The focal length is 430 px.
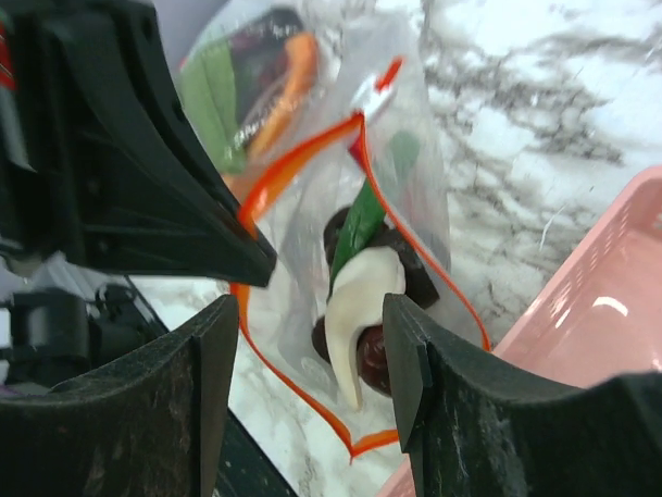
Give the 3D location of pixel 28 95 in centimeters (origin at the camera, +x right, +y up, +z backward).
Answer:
(-9.3, 4.7, -12.9)

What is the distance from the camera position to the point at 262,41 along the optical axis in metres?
0.482

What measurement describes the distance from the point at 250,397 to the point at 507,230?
0.924 feet

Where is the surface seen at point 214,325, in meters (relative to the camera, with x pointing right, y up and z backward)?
(-0.031, -0.020, -0.113)

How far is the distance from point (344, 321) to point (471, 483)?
0.626ft

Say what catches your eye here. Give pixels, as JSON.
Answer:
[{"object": "green leaf", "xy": [361, 219]}, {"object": "zip-top bag", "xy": [421, 193]}]

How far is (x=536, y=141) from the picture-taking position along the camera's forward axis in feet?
1.166

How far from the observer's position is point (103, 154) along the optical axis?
6.20 inches

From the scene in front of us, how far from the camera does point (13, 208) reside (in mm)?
153

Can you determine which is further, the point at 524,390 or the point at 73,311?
the point at 73,311

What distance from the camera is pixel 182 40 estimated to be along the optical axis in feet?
2.038

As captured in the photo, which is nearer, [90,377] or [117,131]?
[90,377]

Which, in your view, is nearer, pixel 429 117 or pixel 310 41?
pixel 429 117

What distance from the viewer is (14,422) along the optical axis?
44 mm

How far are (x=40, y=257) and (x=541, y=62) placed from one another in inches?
15.68

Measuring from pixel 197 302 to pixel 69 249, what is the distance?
315 millimetres

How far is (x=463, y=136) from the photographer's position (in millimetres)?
386

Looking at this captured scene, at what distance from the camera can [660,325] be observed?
283 mm
